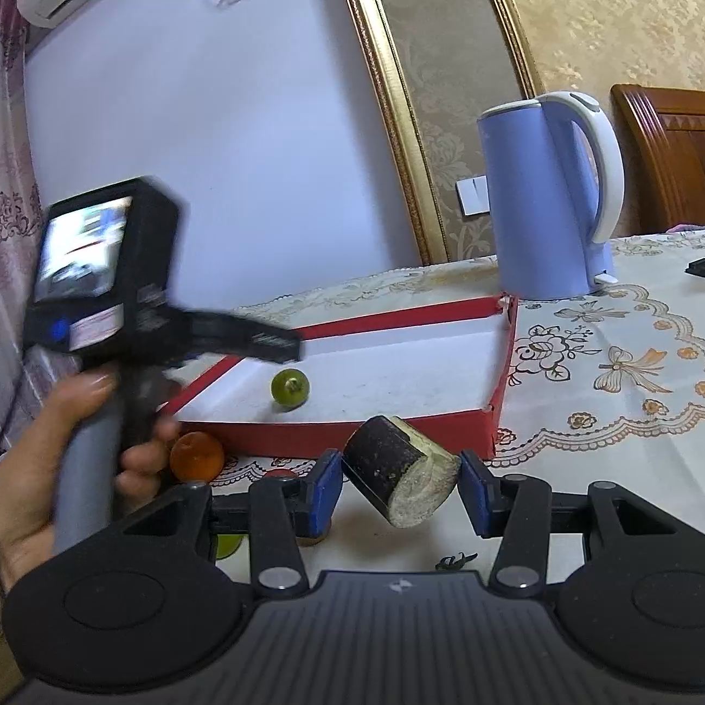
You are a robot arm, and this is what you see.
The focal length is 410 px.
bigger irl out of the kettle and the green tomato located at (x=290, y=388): the kettle
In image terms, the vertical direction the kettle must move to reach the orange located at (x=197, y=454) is down.
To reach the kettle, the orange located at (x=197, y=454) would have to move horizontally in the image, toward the right.
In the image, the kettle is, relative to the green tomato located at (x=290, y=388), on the right.
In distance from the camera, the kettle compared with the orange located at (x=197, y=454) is farther.
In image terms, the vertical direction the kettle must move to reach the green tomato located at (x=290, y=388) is down.
